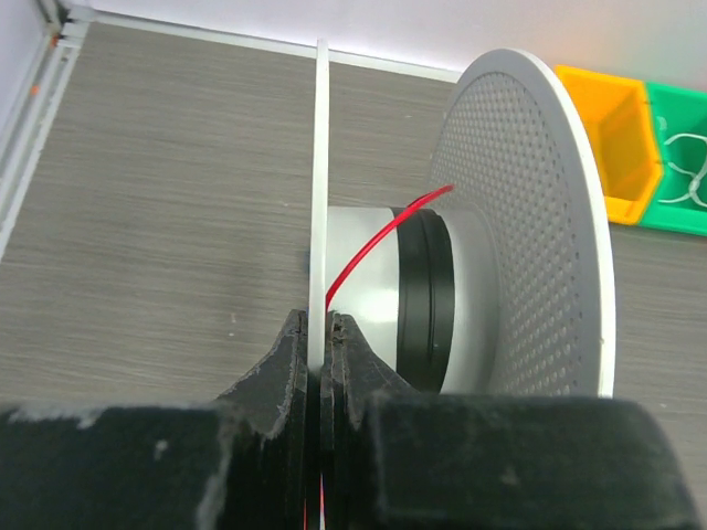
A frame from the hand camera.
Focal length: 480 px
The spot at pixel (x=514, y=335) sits 15.3 centimetres from the camera.
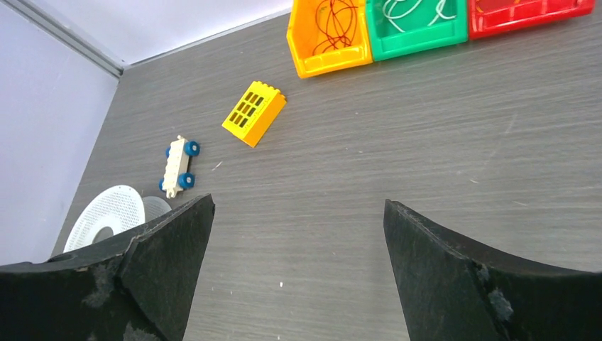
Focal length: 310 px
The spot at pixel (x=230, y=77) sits 61.6 centimetres from the camera.
